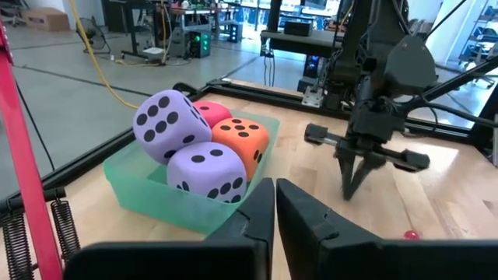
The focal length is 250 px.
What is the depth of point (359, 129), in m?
0.35
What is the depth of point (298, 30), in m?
1.11
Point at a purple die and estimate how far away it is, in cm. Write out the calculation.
Pixel: (170, 124)
Opposite edges: (152, 95), (181, 148)
Size in pixels = sqrt((181 - 152)**2 + (148 - 95)**2) = 60 px
Real size ~ 8.2 cm
Depth = focal length * real size / size in pixels = 250 * 8.2 / 60 = 34.2 cm
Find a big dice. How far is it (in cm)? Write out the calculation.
Pixel: (239, 133)
Opposite edges: (225, 119), (261, 158)
Size in pixels = sqrt((261 - 225)**2 + (158 - 119)**2) = 53 px
Real size ~ 8.8 cm
Depth = focal length * real size / size in pixels = 250 * 8.8 / 53 = 41.5 cm
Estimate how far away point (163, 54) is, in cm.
397.5
